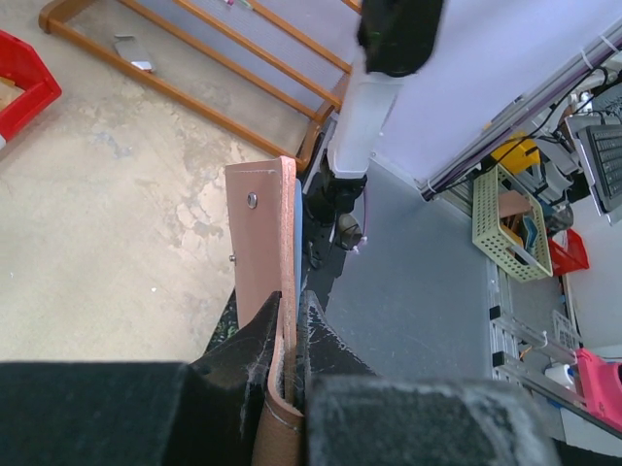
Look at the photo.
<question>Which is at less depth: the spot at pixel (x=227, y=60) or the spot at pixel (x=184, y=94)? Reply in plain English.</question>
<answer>For the spot at pixel (x=227, y=60) versus the spot at pixel (x=184, y=94), closer to the camera is the spot at pixel (x=184, y=94).</answer>
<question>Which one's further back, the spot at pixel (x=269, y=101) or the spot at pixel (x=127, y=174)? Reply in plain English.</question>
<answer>As for the spot at pixel (x=269, y=101) and the spot at pixel (x=127, y=174), the farther away is the spot at pixel (x=269, y=101).</answer>
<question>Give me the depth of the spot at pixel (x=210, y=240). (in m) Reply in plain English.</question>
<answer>The camera sees the spot at pixel (x=210, y=240) at a depth of 0.585 m.</answer>
